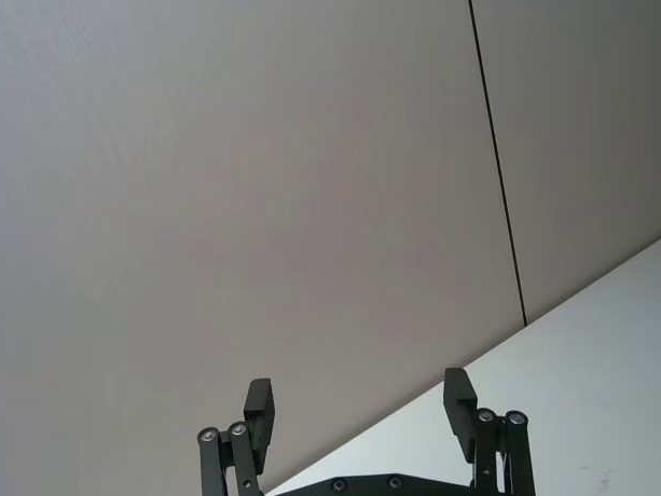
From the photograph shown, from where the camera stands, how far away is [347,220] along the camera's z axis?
391 mm

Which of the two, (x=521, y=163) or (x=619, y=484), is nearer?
(x=619, y=484)

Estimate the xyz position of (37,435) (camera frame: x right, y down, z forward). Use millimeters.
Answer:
(-213, 136, 309)

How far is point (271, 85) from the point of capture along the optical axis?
0.345 m

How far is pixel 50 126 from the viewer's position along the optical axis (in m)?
0.286

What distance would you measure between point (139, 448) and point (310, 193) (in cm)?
25.0

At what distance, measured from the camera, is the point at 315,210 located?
376mm

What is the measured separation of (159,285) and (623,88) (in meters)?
0.592

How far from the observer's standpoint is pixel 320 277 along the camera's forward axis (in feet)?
1.270

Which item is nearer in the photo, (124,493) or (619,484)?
(619,484)

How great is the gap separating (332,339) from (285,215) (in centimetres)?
12.6

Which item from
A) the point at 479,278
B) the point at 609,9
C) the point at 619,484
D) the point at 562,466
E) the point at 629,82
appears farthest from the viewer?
the point at 629,82

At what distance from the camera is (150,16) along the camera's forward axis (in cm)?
30.3

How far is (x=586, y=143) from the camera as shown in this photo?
51.4 centimetres

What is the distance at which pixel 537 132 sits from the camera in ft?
1.569

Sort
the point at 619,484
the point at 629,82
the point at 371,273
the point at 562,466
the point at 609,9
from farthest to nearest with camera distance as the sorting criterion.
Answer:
1. the point at 629,82
2. the point at 609,9
3. the point at 371,273
4. the point at 562,466
5. the point at 619,484

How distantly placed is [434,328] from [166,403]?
0.878 ft

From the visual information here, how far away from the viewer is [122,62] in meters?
0.299

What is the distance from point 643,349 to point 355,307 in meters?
0.297

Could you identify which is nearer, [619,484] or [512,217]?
[619,484]

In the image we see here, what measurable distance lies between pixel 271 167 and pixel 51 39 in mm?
170

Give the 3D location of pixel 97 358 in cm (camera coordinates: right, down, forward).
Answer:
(-17.4, 8.3, 31.8)

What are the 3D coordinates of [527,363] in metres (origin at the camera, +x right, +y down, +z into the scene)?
(0.207, 0.122, 0.442)
